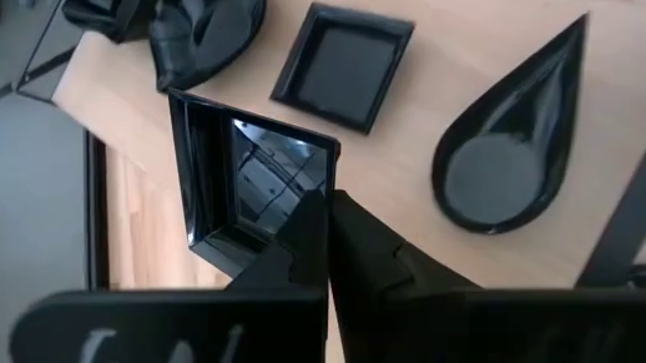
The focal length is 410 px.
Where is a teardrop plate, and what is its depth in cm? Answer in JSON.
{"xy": [509, 131], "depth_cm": 17.1}
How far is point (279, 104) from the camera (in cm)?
23.1
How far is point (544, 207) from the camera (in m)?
0.162
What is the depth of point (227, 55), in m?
0.246
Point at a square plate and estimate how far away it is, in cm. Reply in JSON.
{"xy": [252, 188], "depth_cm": 13.2}
